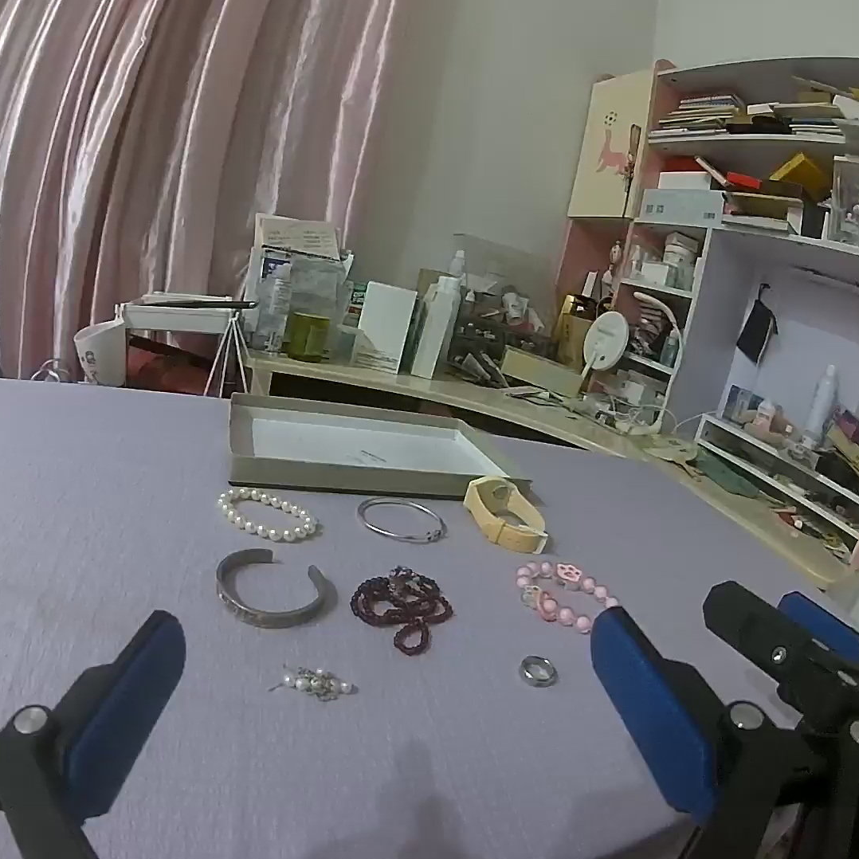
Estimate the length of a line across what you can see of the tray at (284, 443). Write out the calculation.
Physical span ~ 30.7 cm
Edges: (229, 438), (507, 460)
Apparent span = sqrt((507 - 229)**2 + (460 - 438)**2) = 279 px
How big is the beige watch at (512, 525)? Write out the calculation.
Physical span ~ 8.6 cm
Edges: (473, 481), (537, 552)
Apparent span = sqrt((537 - 473)**2 + (552 - 481)**2) = 96 px
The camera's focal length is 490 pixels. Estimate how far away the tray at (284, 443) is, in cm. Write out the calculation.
Depth = focal length * physical span / apparent span = 490 * 30.7 / 279 = 53.9 cm
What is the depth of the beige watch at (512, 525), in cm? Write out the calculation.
Depth = focal length * physical span / apparent span = 490 * 8.6 / 96 = 43.9 cm
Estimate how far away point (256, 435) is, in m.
0.515
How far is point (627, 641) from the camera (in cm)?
9.4
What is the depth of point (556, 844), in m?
0.160
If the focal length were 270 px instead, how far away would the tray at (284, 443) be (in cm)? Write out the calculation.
Depth = focal length * physical span / apparent span = 270 * 30.7 / 279 = 29.7 cm
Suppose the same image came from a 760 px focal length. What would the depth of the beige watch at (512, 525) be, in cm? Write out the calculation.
Depth = focal length * physical span / apparent span = 760 * 8.6 / 96 = 68.1 cm
